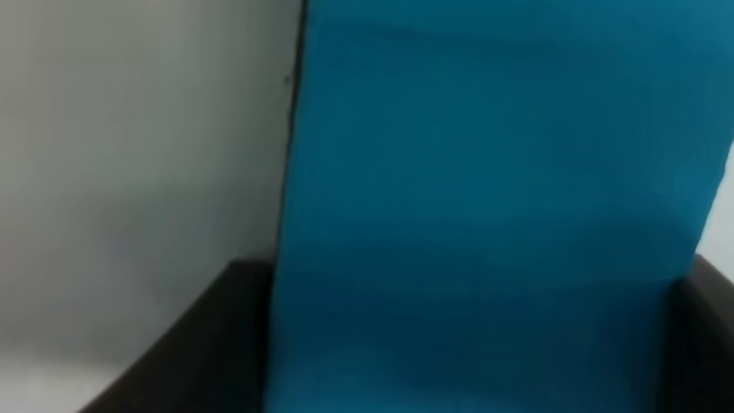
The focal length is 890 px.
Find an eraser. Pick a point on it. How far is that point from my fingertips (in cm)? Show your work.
Where the fingertips would meet: at (463, 354), depth ≈ 12.0 cm
Eraser: at (551, 92), depth ≈ 10.6 cm
Ahead = object depth − fingertip depth = 10.6 − 12.0 = -1.4 cm
Right of the fingertips ≈ 1.0 cm
Down from the fingertips ≈ -3.5 cm
Distance = √(ahead² + right² + down²) = √((-1.4)² + 1.0² + (-3.5)²) = 3.9 cm
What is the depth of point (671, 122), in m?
0.108
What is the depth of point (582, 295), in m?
0.113
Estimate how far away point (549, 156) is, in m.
0.108
